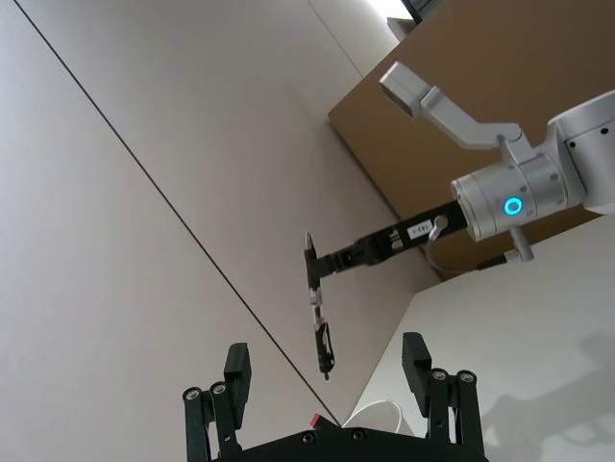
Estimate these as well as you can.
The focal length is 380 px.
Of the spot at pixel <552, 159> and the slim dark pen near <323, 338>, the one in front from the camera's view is the spot at pixel <552, 159>.
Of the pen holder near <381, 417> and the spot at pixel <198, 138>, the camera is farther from the spot at pixel <198, 138>.
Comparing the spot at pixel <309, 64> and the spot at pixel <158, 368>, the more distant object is the spot at pixel <309, 64>.
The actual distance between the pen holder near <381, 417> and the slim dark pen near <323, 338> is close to 13.0 centimetres.
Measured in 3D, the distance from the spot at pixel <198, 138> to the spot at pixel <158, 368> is 40.3 centimetres.
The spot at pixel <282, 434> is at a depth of 55.9 centimetres.
